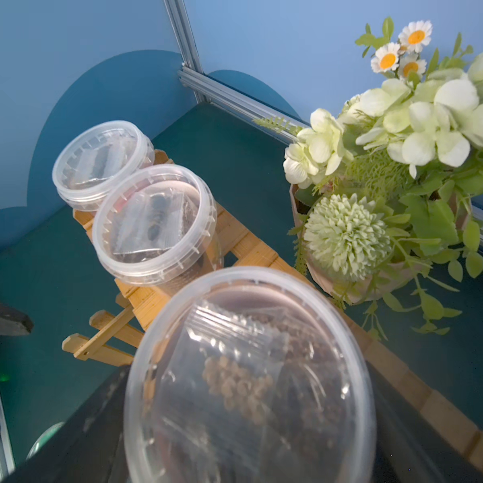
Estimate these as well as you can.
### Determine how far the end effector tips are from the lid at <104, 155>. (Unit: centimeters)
16.6 cm.

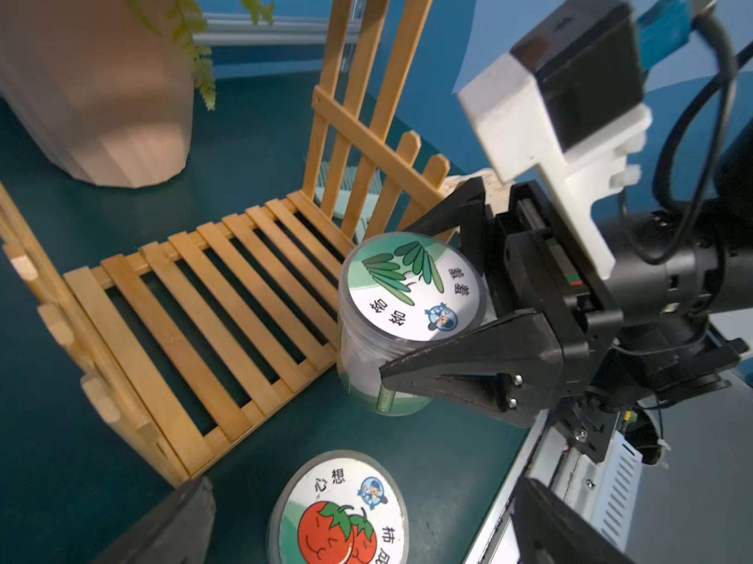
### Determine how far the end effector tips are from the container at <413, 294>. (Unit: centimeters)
9.8 cm.

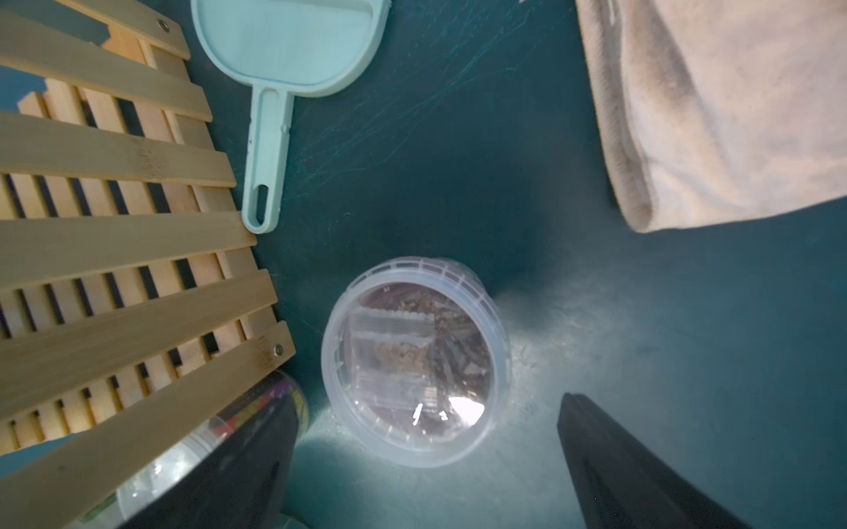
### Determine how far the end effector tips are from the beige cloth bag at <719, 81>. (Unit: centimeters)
16.8 cm.

